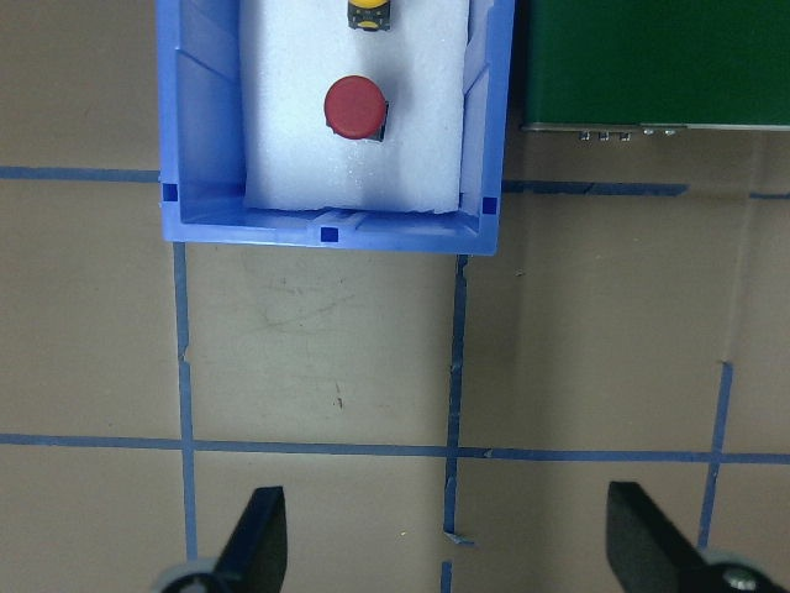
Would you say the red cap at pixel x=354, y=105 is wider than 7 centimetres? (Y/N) N
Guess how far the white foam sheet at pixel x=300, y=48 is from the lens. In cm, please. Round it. about 42 centimetres
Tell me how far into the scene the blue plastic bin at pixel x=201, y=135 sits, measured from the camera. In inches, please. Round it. about 14 inches
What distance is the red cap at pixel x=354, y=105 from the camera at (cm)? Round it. about 36 centimetres
